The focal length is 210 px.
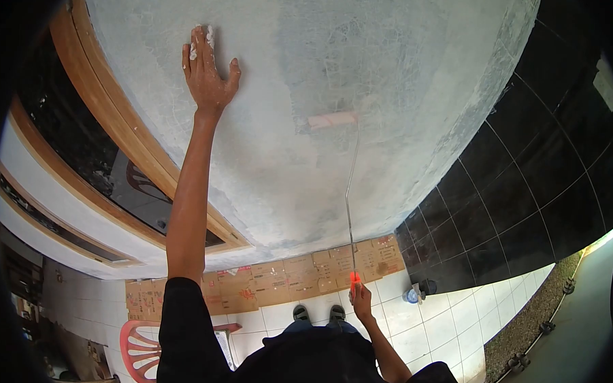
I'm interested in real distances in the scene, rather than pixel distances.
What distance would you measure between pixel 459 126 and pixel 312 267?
1.352 metres

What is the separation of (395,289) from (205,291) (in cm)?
156.2

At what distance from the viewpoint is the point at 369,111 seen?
0.471m

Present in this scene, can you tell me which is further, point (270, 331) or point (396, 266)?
point (396, 266)

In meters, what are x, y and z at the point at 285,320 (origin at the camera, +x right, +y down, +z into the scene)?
(-0.170, 0.949, 1.334)

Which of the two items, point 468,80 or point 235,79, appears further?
point 468,80

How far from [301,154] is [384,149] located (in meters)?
0.269

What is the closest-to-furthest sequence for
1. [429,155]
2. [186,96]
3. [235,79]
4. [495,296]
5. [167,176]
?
[235,79] < [186,96] < [167,176] < [429,155] < [495,296]

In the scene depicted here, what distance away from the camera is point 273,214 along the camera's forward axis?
848 mm

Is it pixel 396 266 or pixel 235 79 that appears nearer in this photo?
pixel 235 79

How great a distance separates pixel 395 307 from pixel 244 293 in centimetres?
119.1

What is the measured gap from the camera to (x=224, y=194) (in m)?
0.644

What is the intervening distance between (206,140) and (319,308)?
56.39 inches

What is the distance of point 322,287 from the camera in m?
1.456

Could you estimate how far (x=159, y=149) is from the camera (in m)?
0.409

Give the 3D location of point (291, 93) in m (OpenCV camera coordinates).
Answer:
(-0.032, -0.196, 0.386)

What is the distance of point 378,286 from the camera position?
4.685 ft

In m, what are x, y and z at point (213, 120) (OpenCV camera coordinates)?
(-0.164, -0.127, 0.330)

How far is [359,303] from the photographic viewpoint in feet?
1.752

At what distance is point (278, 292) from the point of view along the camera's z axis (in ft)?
4.748

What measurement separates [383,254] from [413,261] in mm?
262

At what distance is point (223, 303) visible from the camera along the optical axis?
4.672 feet

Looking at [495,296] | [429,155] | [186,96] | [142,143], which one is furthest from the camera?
[495,296]
